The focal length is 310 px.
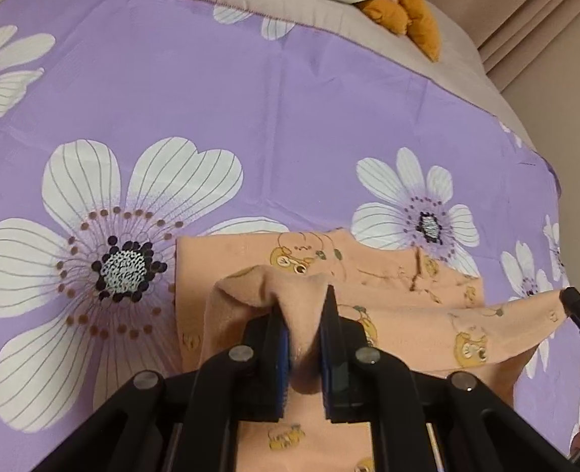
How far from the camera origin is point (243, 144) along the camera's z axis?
287 mm

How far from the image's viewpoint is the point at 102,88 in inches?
9.35

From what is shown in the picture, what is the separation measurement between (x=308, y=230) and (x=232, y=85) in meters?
0.186

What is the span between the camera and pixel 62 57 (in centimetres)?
22.5

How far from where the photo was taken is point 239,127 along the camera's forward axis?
29.5 centimetres

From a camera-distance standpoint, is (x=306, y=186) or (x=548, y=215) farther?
(x=548, y=215)

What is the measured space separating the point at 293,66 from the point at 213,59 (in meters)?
0.118

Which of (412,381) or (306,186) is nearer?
(412,381)

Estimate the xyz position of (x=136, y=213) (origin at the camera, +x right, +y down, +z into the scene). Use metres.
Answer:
(-0.115, -0.015, 0.212)

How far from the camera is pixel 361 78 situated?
417 mm

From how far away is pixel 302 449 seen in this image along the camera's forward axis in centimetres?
17.9

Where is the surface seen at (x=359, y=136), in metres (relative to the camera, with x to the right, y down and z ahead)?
(0.089, -0.128, 0.379)

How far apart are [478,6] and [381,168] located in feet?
3.940

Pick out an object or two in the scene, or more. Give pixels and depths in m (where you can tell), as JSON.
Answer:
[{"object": "purple flowered sheet", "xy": [205, 87], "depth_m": 0.297}, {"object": "peach garment", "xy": [408, 325]}]

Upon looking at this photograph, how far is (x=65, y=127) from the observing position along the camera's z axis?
0.672ft

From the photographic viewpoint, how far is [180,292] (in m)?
0.199

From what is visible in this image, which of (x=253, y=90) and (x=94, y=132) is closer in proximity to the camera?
(x=94, y=132)

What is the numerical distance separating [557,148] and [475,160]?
3.348 ft
